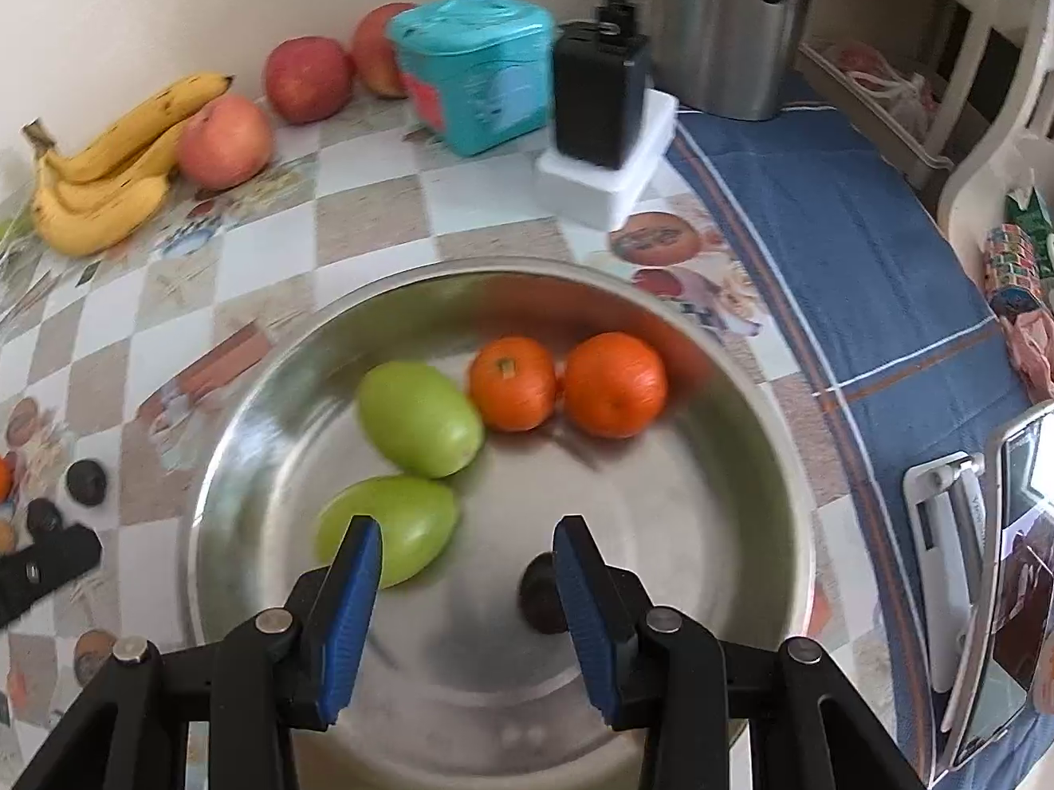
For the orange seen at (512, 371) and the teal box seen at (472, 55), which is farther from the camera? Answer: the teal box
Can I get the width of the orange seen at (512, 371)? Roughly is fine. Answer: ~0.03 m
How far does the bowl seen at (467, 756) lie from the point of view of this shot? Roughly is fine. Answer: ~0.15 m
